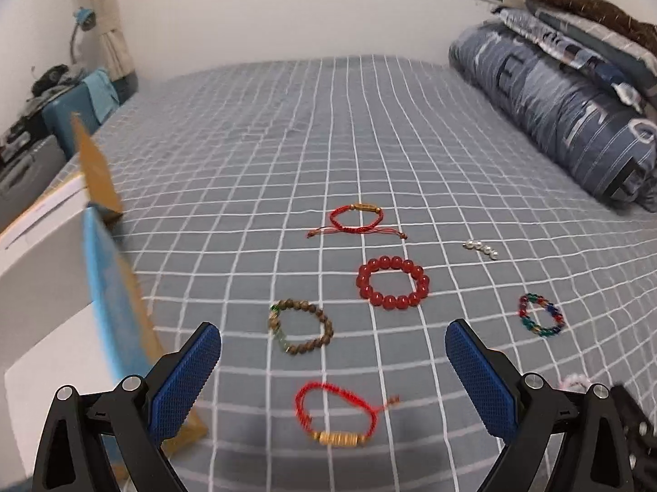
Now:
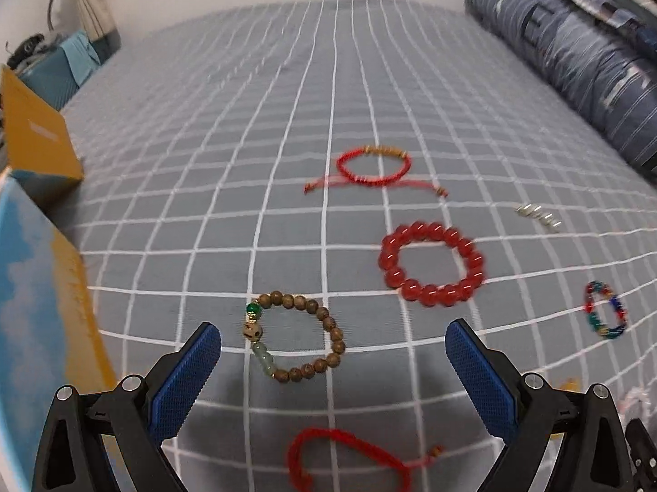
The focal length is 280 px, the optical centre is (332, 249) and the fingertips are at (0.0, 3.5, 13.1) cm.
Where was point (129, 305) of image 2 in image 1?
[181, 309]
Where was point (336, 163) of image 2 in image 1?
[329, 217]
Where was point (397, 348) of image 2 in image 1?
[366, 334]
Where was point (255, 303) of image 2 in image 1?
[276, 306]
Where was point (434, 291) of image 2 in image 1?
[392, 300]
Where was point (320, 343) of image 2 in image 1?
[317, 330]
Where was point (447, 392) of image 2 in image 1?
[399, 362]
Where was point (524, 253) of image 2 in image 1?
[466, 275]
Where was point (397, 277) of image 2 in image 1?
[368, 291]
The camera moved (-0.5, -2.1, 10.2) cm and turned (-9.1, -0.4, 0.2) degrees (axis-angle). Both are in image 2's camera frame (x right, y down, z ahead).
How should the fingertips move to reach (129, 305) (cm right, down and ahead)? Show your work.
Same point in image 1: (181, 309)
Lens distortion: too large to triangulate
Depth by eye ≈ 16.8 cm
Right of the camera ≈ -15.4 cm
Down from the camera ≈ 4.3 cm
From the fingertips = (right, down, depth) - fingertips = (-15.4, 4.3, 16.8) - (0.0, 3.5, 13.1) = (-15.4, 0.8, 3.7) cm
Would closing now pinch that exact spot? no
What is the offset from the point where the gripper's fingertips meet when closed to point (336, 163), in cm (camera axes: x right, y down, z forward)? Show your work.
Same point in image 1: (329, 217)
Lens distortion: small
Corrected for the turn = (329, 217) rotated by (9.1, 0.4, -0.2) degrees = (331, 171)
Shift in y = 171 - 163 = 8 px, too small to triangulate
Depth by eye ≈ 24.5 cm
Right of the camera ≈ 0.4 cm
Down from the camera ≈ -7.8 cm
From the fingertips = (right, down, depth) - fingertips = (0.4, -7.8, 24.5) - (0.0, 3.5, 13.1) = (0.4, -11.3, 11.4) cm
Would closing now pinch that exact spot? no
